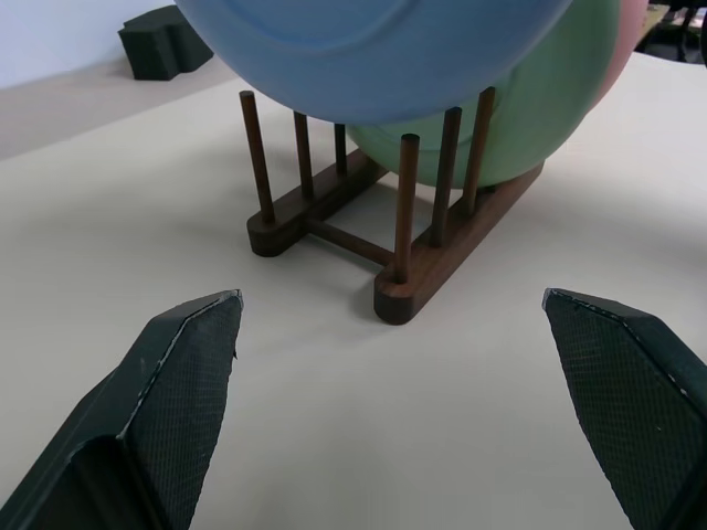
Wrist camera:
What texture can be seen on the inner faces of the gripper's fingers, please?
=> A fine grid texture
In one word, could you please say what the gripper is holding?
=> Nothing
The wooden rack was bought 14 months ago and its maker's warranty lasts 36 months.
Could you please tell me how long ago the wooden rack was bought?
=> 14 months ago
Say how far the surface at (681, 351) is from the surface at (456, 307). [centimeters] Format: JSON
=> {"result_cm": 17.0}
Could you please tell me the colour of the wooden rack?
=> Dark brown
